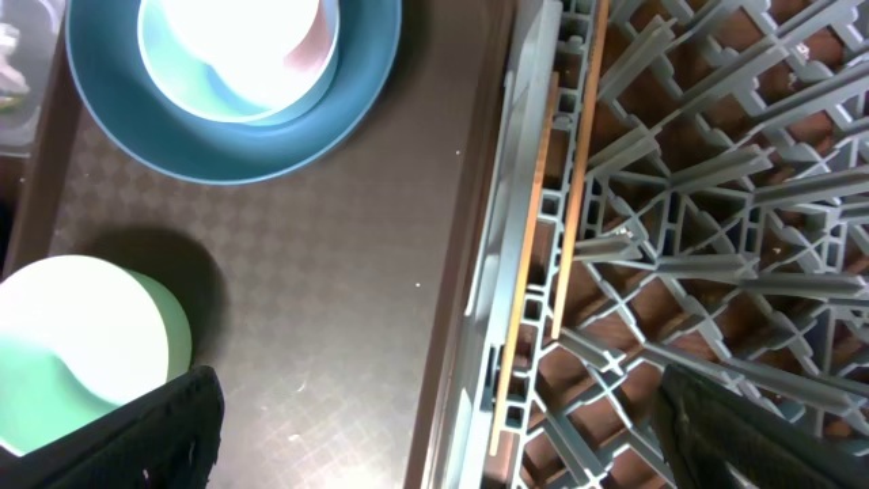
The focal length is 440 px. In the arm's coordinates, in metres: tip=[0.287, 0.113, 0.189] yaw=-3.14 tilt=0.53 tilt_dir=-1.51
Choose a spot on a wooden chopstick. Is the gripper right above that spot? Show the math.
Wooden chopstick: at (589, 97)
Where the gripper would land: (441, 325)
Offset right in the picture ≈ 0.092 m
Offset up in the picture ≈ 0.144 m
Picture right, in the arm's axes = (cos(yaw), sin(yaw)) = (cos(-3.14), sin(-3.14)) = (-1.000, -0.002)
Picture up, in the arm's axes = (-sin(yaw), cos(yaw)) = (0.002, -1.000)
Move = offset right × picture right + offset up × picture up = 0.092 × (-1.000, -0.002) + 0.144 × (0.002, -1.000) = (-0.092, -0.144) m
Goal = tip + move = (0.287, 0.113) + (-0.092, -0.144) = (0.195, -0.031) m
Distance to move = √((-0.092)² + (-0.144)²) = 0.171 m
Lined up (within 0.02 m)? 0.171 ≥ 0.02, so no
